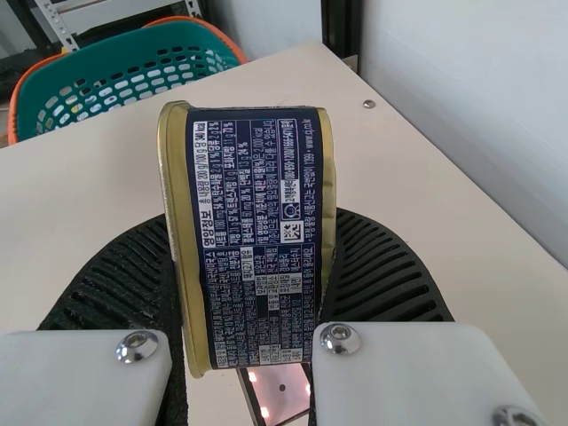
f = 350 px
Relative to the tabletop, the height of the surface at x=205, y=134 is 20.7 centimeters.
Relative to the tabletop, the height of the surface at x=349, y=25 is 3.2 centimeters.
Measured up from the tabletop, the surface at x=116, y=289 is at 19.2 centimeters.
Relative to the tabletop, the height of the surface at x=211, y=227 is 18.8 centimeters.
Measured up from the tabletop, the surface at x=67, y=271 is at 0.0 centimeters.
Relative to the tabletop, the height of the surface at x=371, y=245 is 17.6 centimeters.
